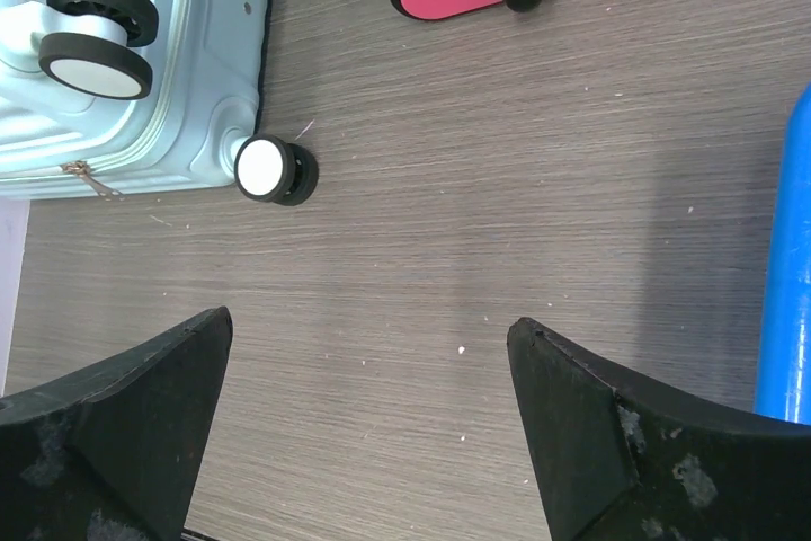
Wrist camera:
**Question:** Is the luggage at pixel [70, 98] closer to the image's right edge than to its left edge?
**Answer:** no

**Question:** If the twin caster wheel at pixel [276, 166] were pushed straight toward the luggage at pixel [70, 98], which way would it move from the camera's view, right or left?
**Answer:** left

